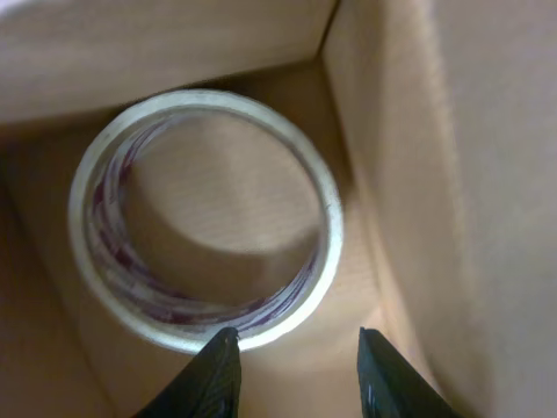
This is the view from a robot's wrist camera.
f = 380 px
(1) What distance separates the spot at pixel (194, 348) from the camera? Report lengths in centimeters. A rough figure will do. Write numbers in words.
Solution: Fourteen centimetres.
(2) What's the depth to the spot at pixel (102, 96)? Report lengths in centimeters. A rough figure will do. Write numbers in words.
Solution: Eleven centimetres.
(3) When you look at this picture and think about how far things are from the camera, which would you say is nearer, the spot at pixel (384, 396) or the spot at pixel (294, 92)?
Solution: The spot at pixel (384, 396).
